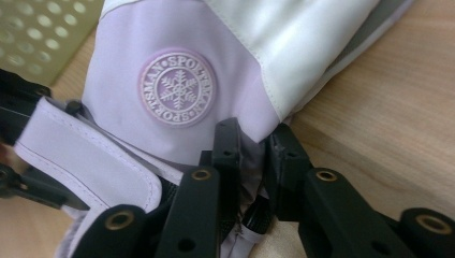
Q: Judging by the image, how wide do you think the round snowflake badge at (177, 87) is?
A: About 2.8 cm across.
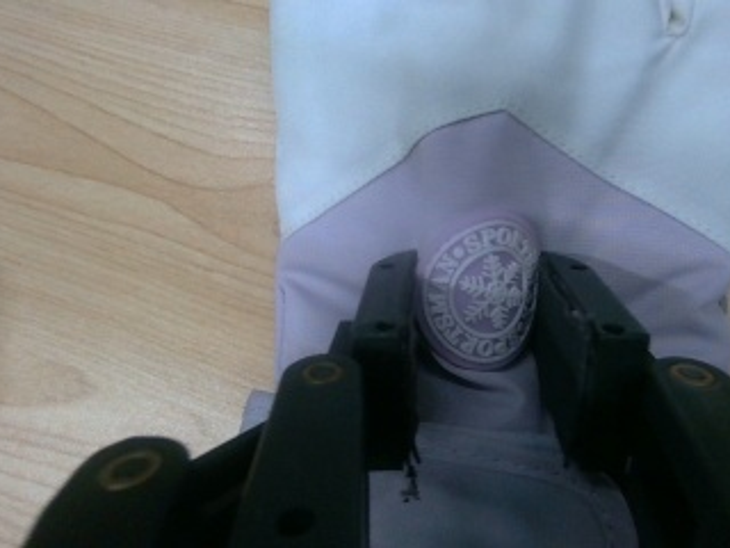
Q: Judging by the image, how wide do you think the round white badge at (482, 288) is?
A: About 2.2 cm across.
